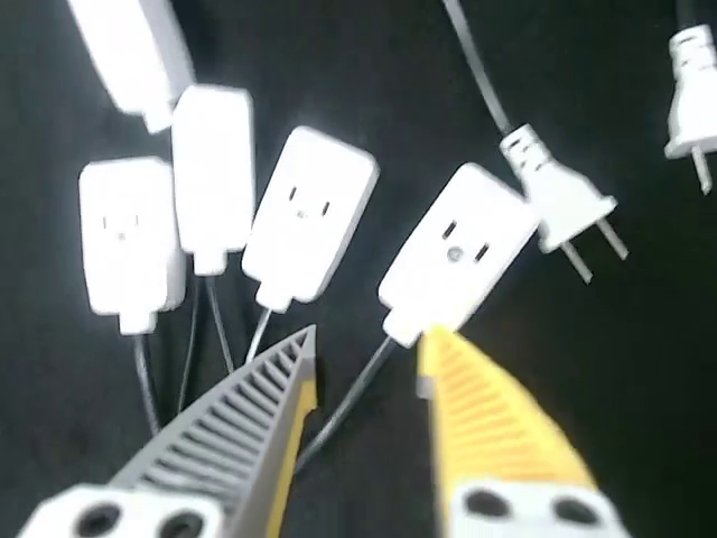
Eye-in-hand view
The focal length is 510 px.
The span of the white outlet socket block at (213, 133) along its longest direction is 0.06 metres.
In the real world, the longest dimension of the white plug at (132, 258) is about 0.06 metres.
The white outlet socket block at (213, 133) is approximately 0.03 metres in width.
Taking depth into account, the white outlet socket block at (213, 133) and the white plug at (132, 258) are 0.05 metres apart.
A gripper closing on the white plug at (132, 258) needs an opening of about 0.03 metres.
